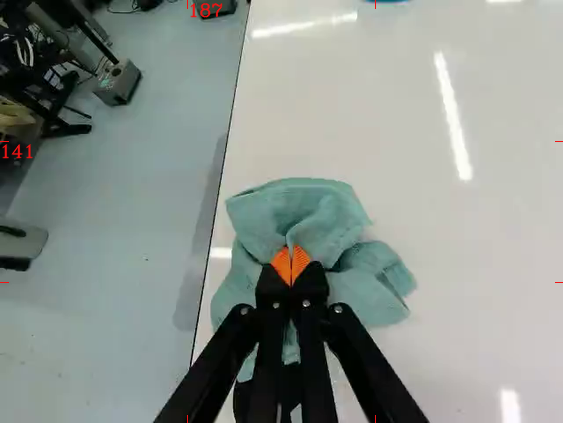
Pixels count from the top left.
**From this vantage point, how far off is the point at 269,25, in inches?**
15.7

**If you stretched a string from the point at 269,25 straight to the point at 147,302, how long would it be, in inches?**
49.8

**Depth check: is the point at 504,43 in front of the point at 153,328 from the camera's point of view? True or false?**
True.

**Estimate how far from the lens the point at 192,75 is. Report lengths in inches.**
65.0

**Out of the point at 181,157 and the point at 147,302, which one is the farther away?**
point at 181,157

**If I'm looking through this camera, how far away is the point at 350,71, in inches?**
12.4

